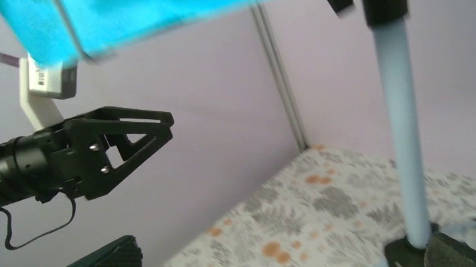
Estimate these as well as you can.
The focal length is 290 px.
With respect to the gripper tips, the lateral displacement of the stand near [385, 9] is 53 millimetres to the right.
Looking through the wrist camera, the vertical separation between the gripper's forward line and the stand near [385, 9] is 75 millimetres up.
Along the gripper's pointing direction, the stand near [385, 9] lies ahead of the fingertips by 104 millimetres.
